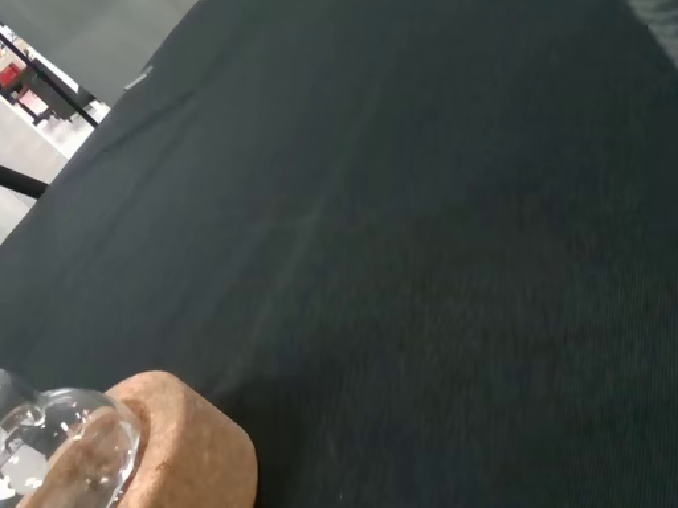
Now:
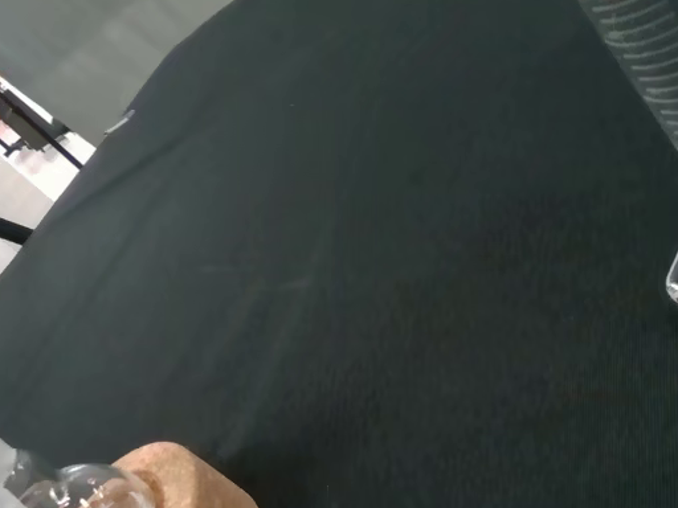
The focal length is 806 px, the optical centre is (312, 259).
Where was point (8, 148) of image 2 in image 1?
[36, 118]
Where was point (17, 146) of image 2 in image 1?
[45, 115]
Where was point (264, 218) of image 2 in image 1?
[274, 159]
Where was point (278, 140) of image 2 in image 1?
[293, 83]
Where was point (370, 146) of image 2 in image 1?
[386, 82]
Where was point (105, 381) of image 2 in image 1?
[107, 324]
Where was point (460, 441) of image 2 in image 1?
[465, 369]
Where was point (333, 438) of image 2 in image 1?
[332, 371]
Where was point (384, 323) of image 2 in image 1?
[392, 255]
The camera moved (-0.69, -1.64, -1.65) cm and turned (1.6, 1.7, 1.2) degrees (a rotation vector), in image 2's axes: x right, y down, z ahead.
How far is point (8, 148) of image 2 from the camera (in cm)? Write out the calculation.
Same point in image 1: (36, 118)
Lens distortion: small
Without the rotation = (36, 118) rotated by (-1.6, -1.7, -1.2) degrees = (8, 146)
Parallax in y = 146 - 148 = -2 px, too small to triangulate
Estimated depth: about 579.8 cm
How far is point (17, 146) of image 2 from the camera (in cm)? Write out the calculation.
Same point in image 1: (45, 115)
Lens distortion: small
Without the rotation = (45, 115) rotated by (-1.6, -1.7, -1.2) degrees = (17, 143)
Parallax in y = 143 - 146 = -3 px, too small to triangulate
Estimated depth: about 577.3 cm
